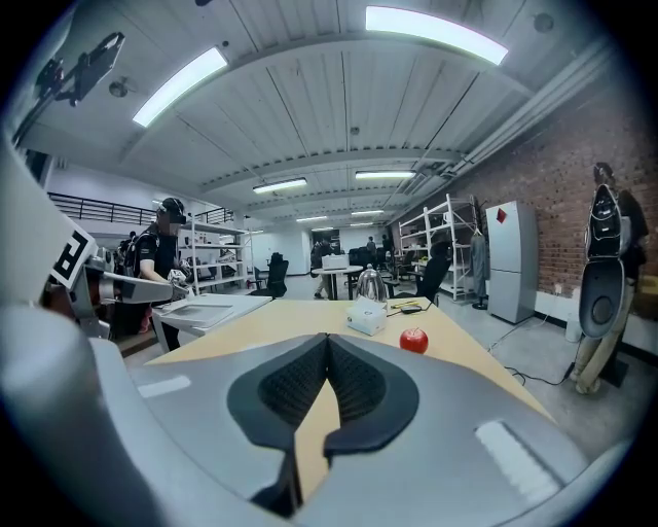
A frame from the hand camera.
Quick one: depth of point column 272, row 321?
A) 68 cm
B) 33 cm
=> A
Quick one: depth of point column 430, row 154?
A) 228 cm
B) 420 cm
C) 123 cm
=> A
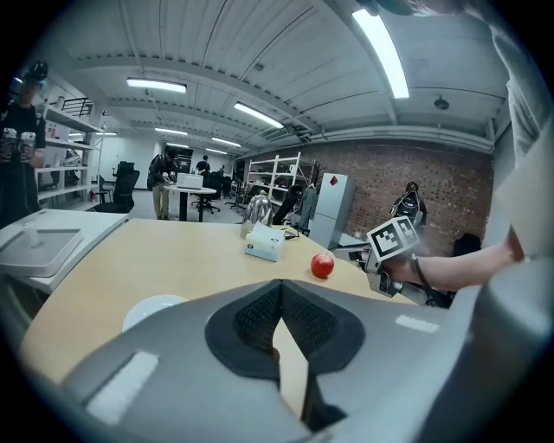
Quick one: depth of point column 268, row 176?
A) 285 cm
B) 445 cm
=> B
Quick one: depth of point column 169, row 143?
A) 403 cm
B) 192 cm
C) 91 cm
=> A
